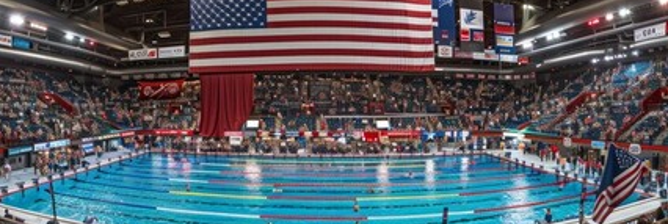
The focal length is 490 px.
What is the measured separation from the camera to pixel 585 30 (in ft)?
121

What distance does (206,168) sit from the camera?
32.0 metres

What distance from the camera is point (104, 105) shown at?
48.2 metres

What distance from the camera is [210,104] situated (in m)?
34.1

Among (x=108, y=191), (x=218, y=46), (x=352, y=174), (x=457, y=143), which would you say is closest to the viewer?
(x=218, y=46)

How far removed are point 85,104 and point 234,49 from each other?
32.1 m

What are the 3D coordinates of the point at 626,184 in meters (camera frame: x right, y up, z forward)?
(6.33, -1.58, 10.99)

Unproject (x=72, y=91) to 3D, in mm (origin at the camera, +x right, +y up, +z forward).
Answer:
(-24582, 1902, 44851)

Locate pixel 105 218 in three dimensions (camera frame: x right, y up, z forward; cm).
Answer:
(-901, -421, 1871)

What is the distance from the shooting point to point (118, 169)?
31316mm

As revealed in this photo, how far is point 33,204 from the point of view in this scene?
20637 millimetres

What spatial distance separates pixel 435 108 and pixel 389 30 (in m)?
30.8

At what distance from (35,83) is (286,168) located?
942 inches

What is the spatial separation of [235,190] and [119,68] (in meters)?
32.3

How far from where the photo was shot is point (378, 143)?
1690 inches

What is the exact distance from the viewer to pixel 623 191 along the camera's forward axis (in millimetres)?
11033

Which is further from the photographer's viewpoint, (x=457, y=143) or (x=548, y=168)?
(x=457, y=143)

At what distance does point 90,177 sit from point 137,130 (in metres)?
19.7

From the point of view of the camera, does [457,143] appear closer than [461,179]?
No

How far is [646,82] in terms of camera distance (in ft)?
117

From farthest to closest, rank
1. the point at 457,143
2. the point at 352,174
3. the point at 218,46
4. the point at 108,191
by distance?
the point at 457,143, the point at 352,174, the point at 108,191, the point at 218,46

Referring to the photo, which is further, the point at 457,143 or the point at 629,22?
the point at 457,143

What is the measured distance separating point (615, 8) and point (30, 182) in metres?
31.8
